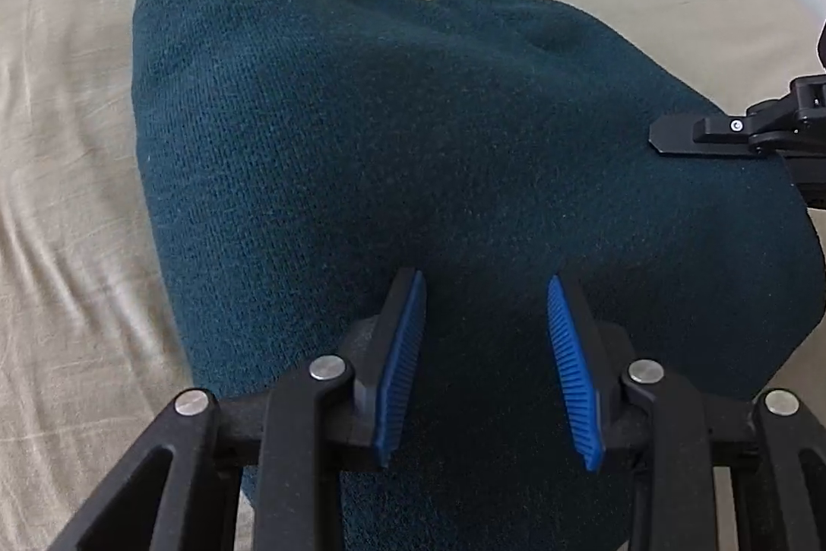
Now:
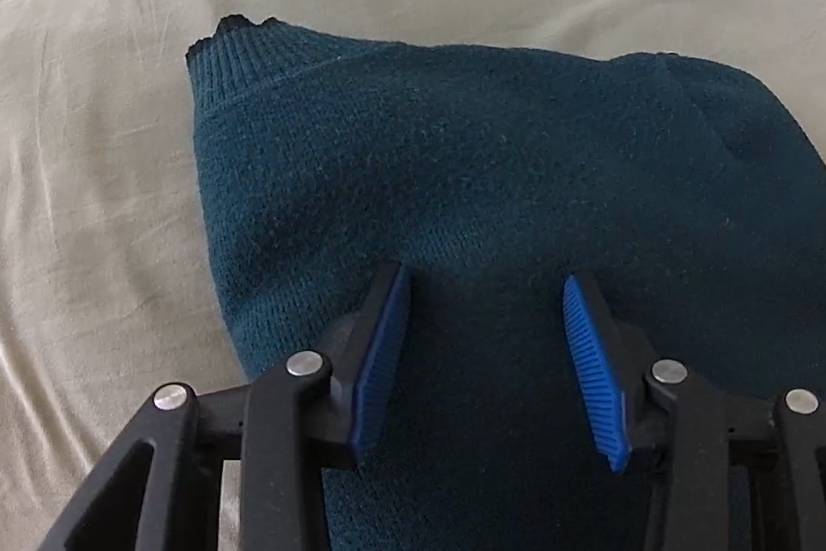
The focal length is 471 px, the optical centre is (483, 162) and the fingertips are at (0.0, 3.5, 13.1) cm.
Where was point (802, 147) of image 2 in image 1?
[627, 51]
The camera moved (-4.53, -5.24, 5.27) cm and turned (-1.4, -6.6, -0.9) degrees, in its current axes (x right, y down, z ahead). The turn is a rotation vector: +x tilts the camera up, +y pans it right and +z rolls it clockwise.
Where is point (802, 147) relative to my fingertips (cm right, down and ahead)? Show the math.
Same point in image 1: (627, 51)
Lens distortion: too large to triangulate
Depth by eye: about 18.2 cm
Right of the camera: about 14.8 cm
Down from the camera: about -0.7 cm
From the fingertips = (right, down, depth) - fingertips = (14.8, -0.7, 18.2) - (0.0, 3.5, 13.1) = (14.8, -4.2, 5.1) cm
Is that point where the fingertips would close? no
